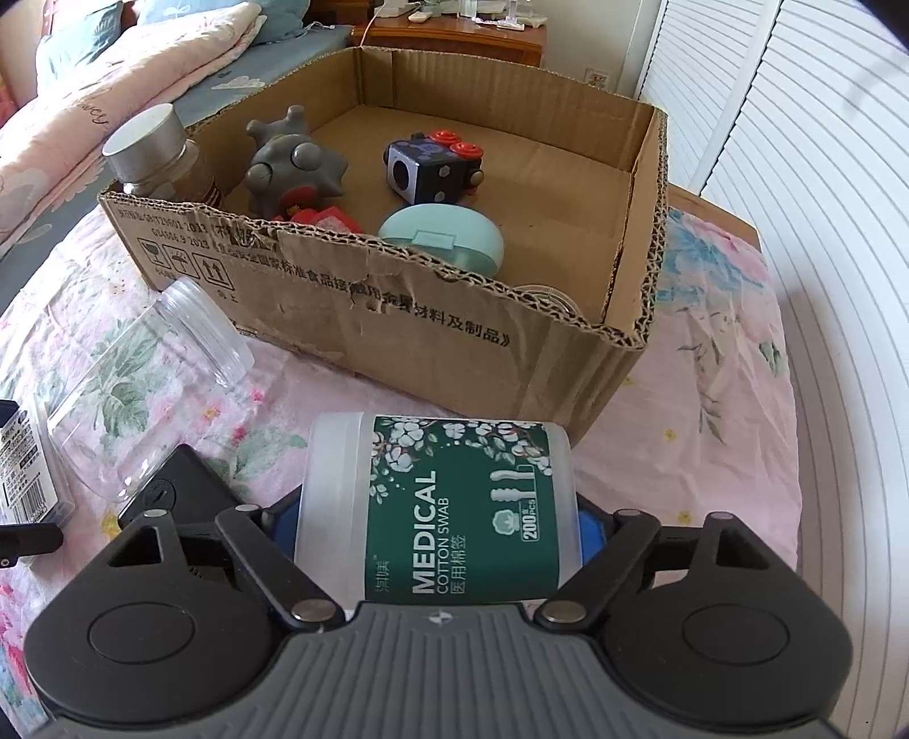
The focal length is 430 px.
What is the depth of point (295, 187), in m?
0.196
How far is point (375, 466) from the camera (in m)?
0.112
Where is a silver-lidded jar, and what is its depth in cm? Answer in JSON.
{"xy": [153, 155], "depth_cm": 13.4}
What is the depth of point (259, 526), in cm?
9.6
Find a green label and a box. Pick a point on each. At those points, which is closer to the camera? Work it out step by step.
Green label: at (462, 498), depth ≈ 10.8 cm
Box: at (572, 191), depth ≈ 24.8 cm
Comparison: 10.8 < 24.8
Closer to the camera: green label
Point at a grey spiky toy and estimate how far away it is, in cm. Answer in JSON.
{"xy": [291, 170], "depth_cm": 19.1}
